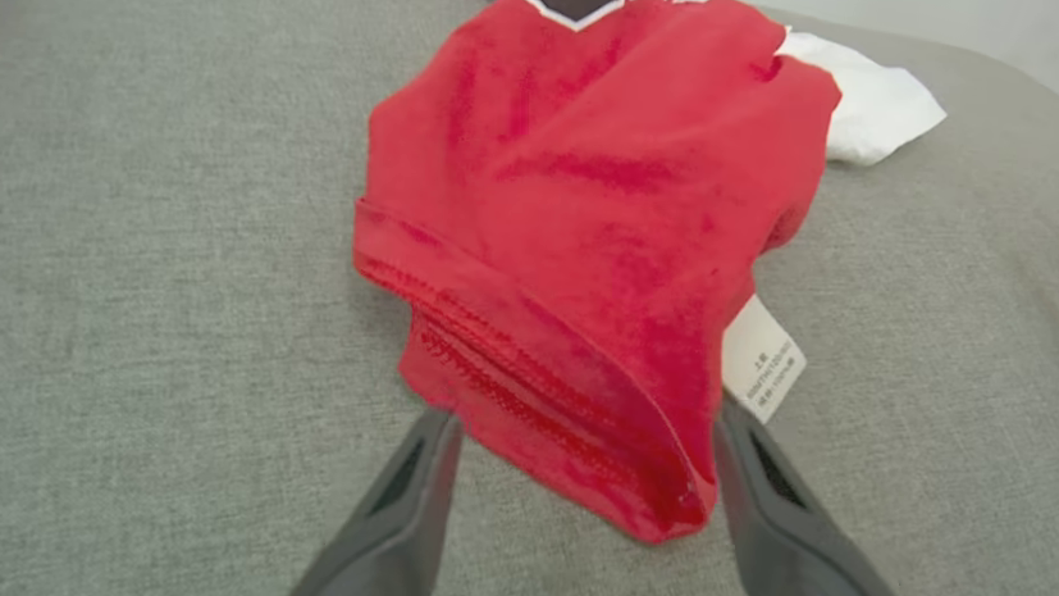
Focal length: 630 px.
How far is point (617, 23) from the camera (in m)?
0.215
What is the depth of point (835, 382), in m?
0.188
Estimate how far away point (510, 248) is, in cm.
16.2
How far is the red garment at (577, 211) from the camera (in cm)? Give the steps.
True size ~ 10.3 cm
Endpoints: (370, 143), (750, 268)
Size in pixels = sqrt((750 - 370)**2 + (268 - 143)**2) = 400 px
Distance = focal length * true size / size in pixels = 630 * 10.3 / 400 = 16.2 cm
